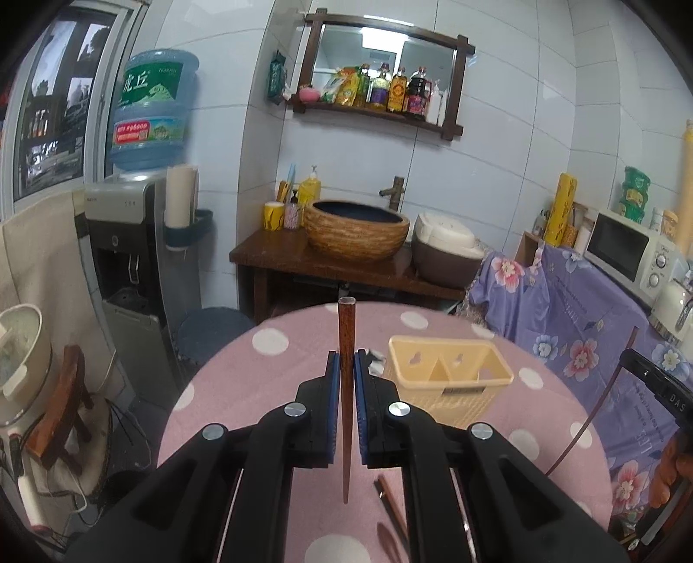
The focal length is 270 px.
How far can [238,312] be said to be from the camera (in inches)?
37.55

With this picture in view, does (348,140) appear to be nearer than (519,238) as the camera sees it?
Yes

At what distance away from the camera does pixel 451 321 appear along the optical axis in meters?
0.640

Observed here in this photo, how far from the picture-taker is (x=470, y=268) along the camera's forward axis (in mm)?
774

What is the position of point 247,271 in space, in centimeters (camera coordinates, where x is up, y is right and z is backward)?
(7.2, -37.5, -95.4)

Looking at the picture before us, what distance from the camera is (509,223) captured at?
1.154 meters

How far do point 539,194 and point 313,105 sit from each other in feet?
3.895

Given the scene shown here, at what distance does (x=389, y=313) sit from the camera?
2.063ft

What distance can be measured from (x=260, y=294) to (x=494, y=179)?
1.169 meters

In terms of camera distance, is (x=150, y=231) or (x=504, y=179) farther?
(x=504, y=179)

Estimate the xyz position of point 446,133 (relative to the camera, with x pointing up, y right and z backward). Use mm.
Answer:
(682, 432, -950)

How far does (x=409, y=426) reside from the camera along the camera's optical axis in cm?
6.6

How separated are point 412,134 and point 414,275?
0.662 metres

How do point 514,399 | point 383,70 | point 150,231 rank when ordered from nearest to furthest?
1. point 514,399
2. point 150,231
3. point 383,70

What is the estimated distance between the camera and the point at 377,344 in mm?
516

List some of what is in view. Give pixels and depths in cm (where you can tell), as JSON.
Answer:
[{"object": "water dispenser", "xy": [129, 242]}, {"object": "wooden stand", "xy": [302, 256], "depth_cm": 85.1}, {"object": "wooden spoon", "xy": [387, 537]}, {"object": "pink dotted table", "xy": [269, 359], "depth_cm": 43.3}, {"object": "cream two-compartment utensil holder", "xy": [450, 372], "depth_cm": 31.4}, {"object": "dark wooden chopstick", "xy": [345, 333]}]

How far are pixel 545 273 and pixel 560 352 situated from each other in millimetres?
383

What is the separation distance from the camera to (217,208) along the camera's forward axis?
79.5 centimetres
